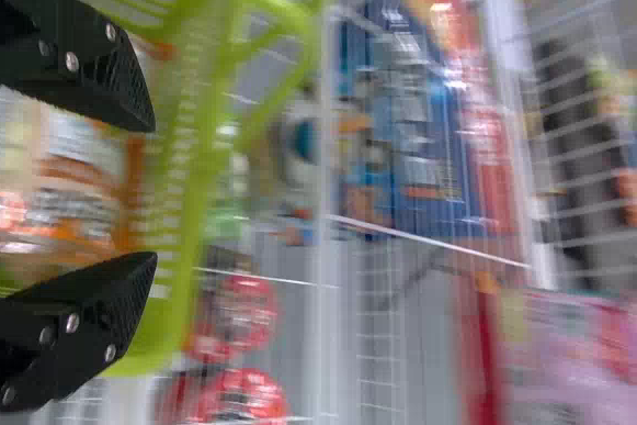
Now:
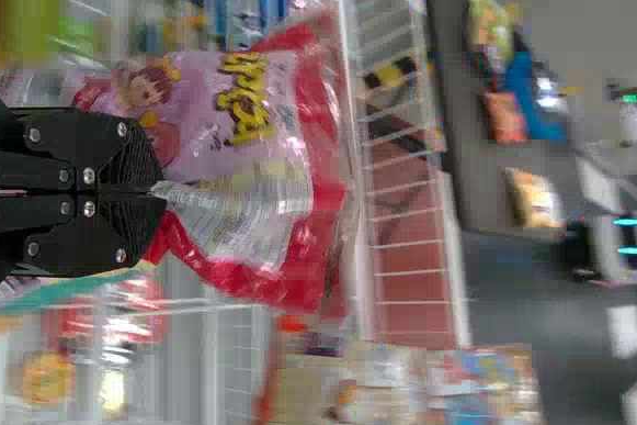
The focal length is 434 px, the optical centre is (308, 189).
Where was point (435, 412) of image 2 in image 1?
out of view
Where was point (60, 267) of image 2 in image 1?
on the gripper
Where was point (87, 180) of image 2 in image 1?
moved
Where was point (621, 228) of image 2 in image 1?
out of view
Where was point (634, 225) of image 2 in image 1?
out of view
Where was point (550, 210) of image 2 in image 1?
out of view
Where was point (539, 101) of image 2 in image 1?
out of view
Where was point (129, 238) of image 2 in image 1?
on the gripper
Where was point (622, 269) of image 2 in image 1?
out of view
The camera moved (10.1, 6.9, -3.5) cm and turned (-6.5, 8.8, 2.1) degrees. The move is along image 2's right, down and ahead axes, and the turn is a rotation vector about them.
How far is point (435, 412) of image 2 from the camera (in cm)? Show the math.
In image 1: out of view, so can't triangulate
Depth by eye ≈ 27.3 cm
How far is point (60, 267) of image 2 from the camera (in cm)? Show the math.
In image 1: it moves with the camera, so can't triangulate
Depth by eye ≈ 12.4 cm
